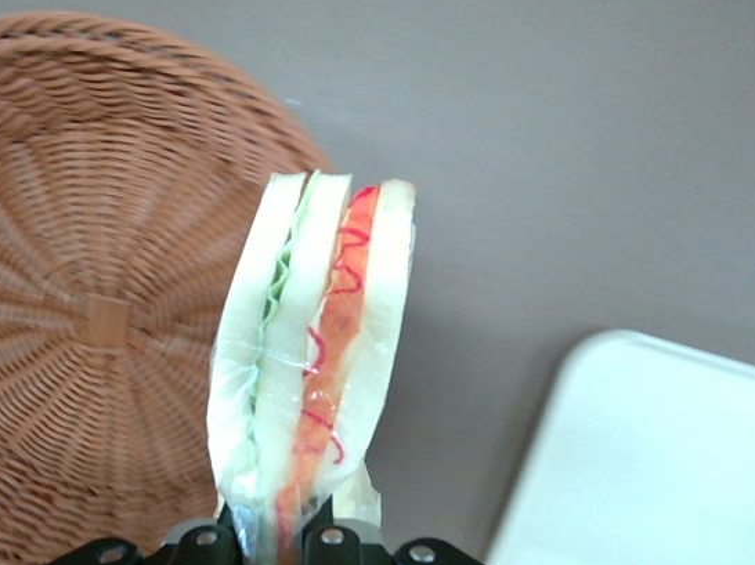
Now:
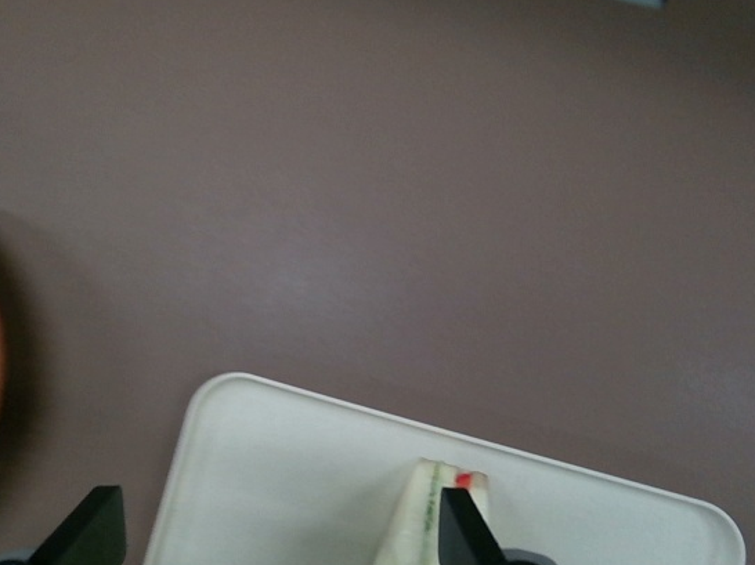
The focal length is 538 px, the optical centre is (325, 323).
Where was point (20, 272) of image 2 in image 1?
hidden
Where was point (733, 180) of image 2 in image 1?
out of view
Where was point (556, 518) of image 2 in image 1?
out of view
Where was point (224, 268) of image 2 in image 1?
[605, 197]
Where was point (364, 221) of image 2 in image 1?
out of view
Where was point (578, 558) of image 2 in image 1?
out of view
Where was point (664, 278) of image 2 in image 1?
out of view
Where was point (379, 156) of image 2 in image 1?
out of view
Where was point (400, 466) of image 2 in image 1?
out of view
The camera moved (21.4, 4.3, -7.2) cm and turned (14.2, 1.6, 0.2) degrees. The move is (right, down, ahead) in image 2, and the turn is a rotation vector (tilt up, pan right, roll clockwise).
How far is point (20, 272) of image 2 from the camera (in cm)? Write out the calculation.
Match in image 1: hidden, so can't triangulate
Depth by eye ≈ 37.5 cm
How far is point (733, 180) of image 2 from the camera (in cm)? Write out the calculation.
Match in image 1: out of view, so can't triangulate
Depth by eye ≈ 36.9 cm
